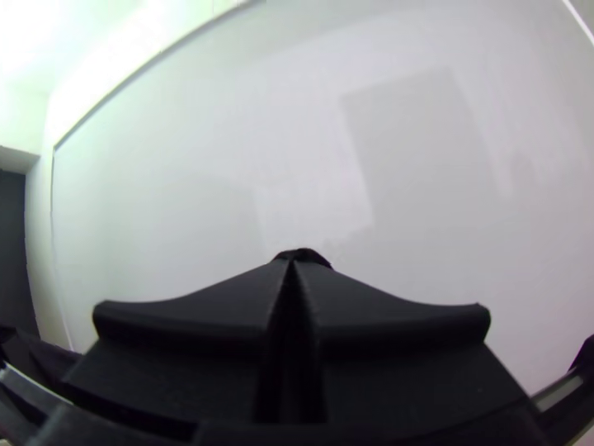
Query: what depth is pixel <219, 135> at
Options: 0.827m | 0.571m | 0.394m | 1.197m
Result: 0.571m
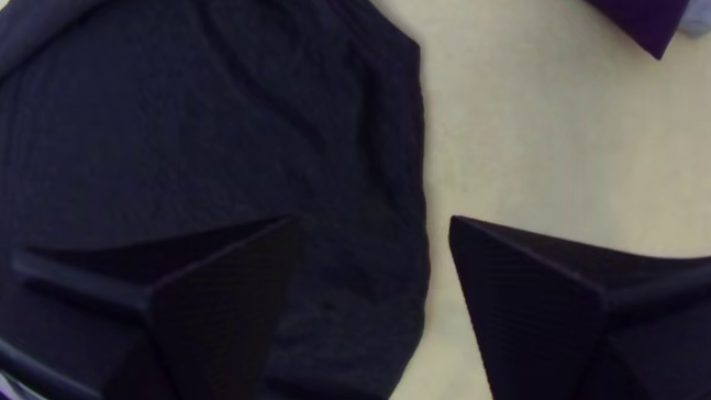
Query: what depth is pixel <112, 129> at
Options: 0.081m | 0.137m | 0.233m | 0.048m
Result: 0.233m
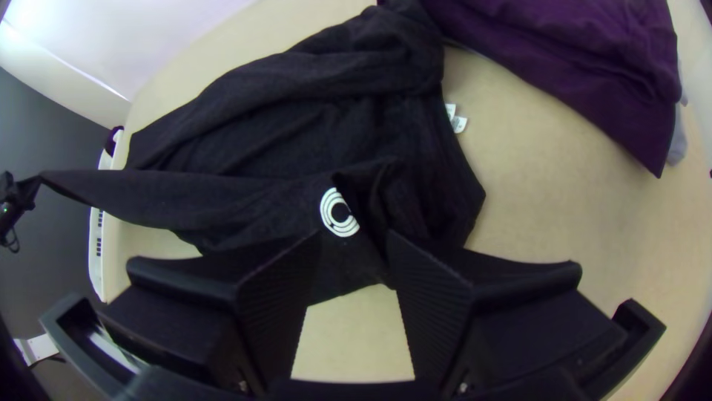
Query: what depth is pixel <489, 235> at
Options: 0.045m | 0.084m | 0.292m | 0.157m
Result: 0.157m
